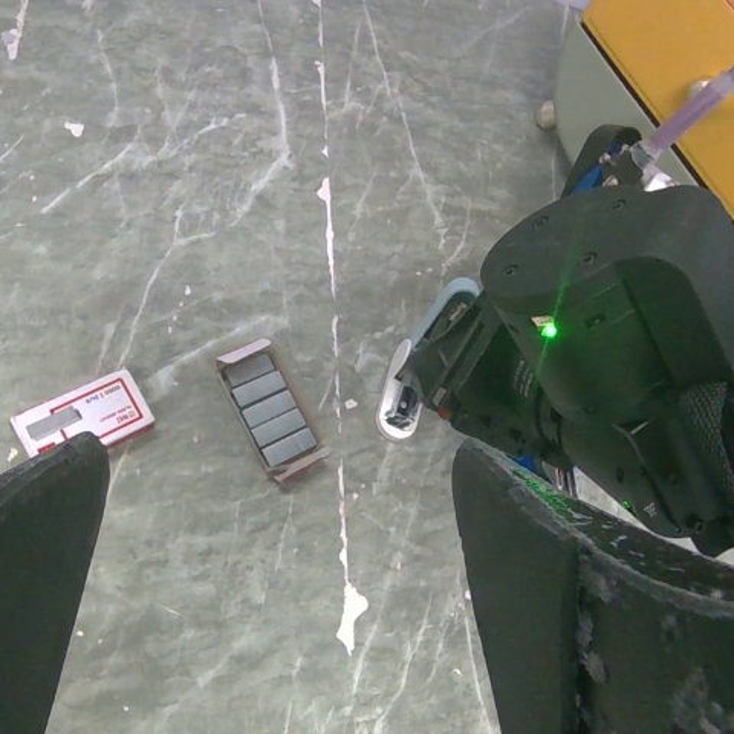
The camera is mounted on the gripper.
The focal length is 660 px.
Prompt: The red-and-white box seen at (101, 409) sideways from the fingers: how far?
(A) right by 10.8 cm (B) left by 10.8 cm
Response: B

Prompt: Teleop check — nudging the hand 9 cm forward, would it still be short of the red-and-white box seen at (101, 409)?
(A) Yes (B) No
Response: A

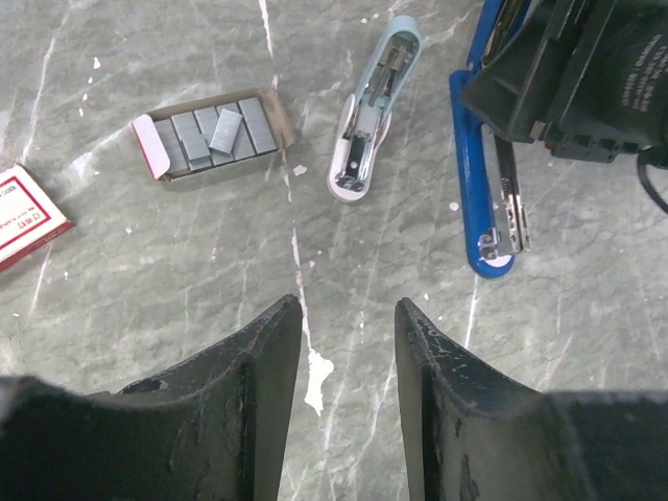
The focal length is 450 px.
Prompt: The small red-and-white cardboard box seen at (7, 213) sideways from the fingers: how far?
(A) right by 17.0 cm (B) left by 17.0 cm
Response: B

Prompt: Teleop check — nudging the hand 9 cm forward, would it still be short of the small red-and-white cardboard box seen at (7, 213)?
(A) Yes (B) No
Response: B

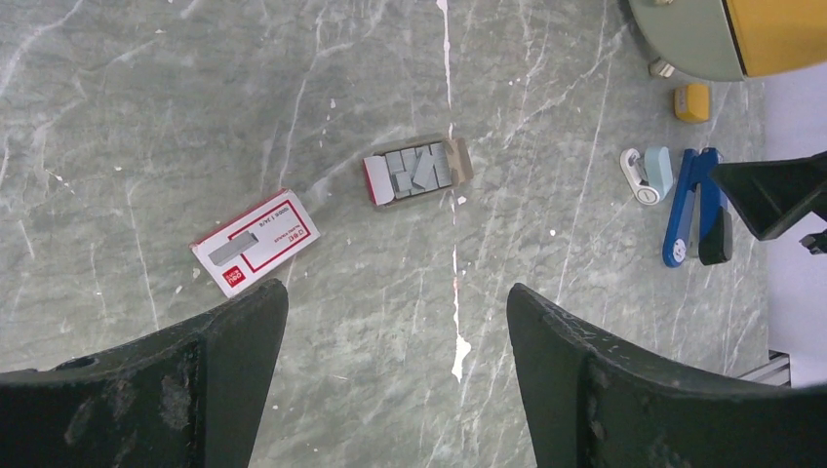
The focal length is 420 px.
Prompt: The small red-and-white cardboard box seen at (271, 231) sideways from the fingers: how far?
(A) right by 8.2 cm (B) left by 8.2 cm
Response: B

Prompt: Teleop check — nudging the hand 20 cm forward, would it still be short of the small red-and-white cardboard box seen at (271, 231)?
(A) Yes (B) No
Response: B

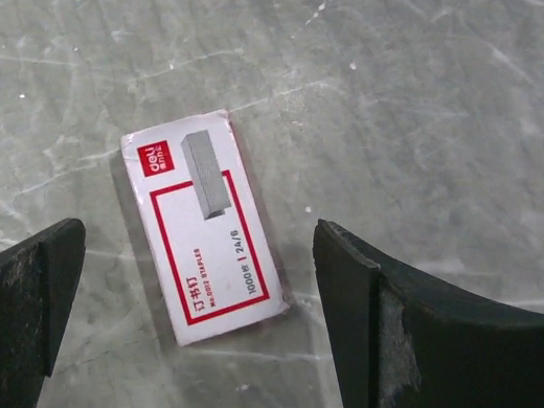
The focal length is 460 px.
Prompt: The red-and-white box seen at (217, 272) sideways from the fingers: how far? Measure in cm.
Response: right by 0.7 cm

